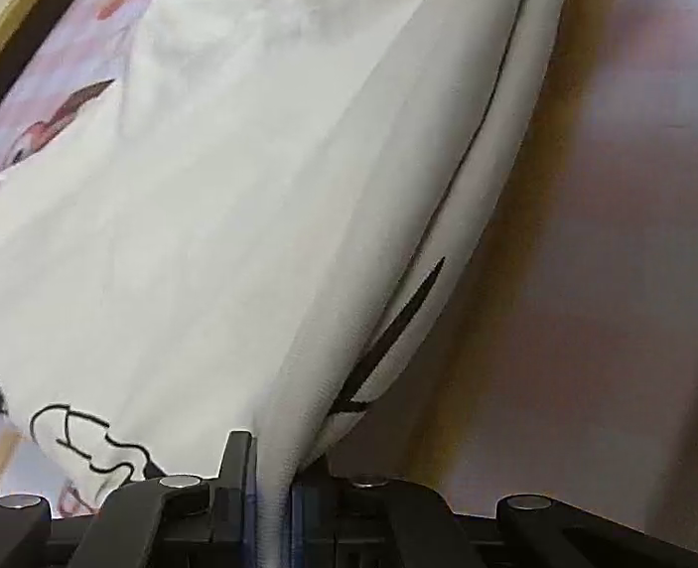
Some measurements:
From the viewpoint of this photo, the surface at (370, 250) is 0.119 meters away.
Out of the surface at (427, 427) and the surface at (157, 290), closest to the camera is the surface at (427, 427).
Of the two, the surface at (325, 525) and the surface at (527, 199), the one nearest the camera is the surface at (325, 525).
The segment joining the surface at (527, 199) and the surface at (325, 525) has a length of 0.130 meters.
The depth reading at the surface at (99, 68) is 0.465 meters.
